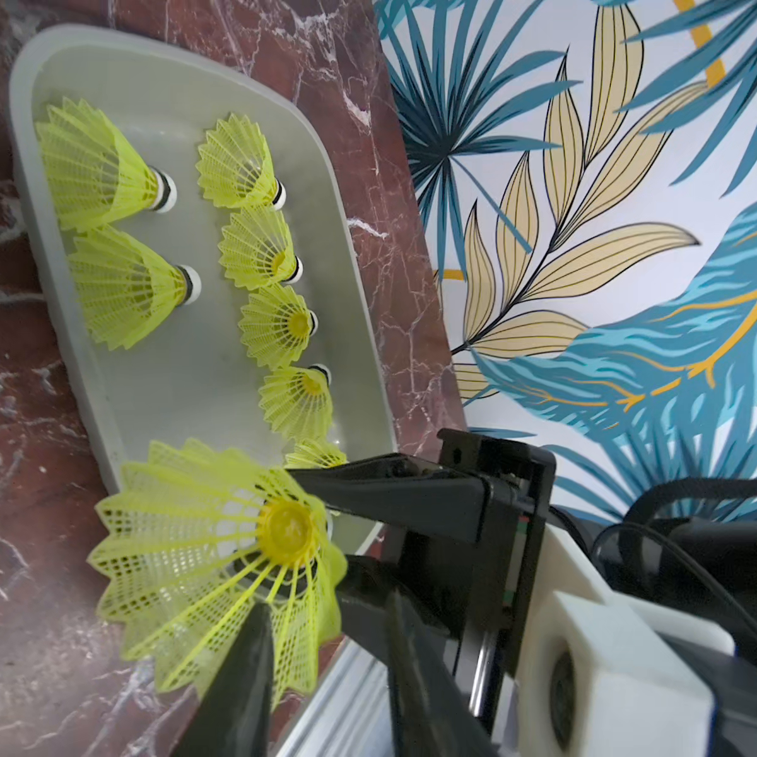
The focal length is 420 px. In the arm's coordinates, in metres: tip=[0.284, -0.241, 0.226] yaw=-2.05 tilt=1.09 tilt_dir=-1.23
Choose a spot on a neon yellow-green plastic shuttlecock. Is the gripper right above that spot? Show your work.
Neon yellow-green plastic shuttlecock: at (214, 542)
Where the gripper would land: (7, 546)
Error right in the image ~ 0.004 m
Error up in the image ~ 0.012 m
Image right, in the arm's axes = (cos(yaw), sin(yaw)) = (cos(-2.05), sin(-2.05)) = (-0.461, -0.887)
Image up, in the arm's axes = (-sin(yaw), cos(yaw)) = (0.887, -0.461)
Move = error right * image right + error up * image up = 0.004 * (-0.461, -0.887) + 0.012 * (0.887, -0.461) = (0.009, -0.009) m
Goal = tip + move = (0.284, -0.241) + (0.009, -0.009) = (0.293, -0.250) m
Distance to move = sqrt(0.009**2 + (-0.009)**2) = 0.013 m
Lined up (within 0.02 m)? 0.013 < 0.02, so yes
